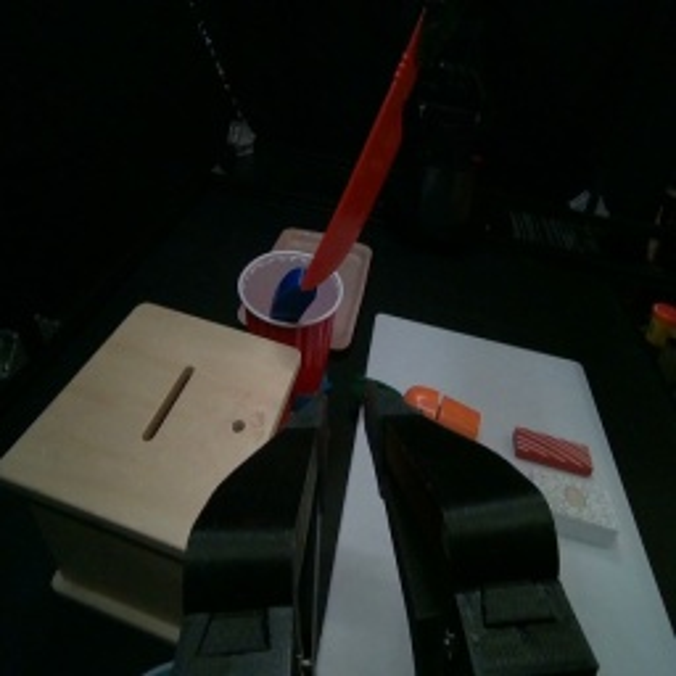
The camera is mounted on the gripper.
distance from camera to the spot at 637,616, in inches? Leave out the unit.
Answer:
13.4
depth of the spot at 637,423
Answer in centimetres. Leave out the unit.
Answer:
49.3
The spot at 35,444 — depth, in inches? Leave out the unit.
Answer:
10.2
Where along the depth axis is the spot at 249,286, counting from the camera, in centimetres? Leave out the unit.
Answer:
41.4
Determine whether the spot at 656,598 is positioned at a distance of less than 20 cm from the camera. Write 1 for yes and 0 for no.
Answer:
0
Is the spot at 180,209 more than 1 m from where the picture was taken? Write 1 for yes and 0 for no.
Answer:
0
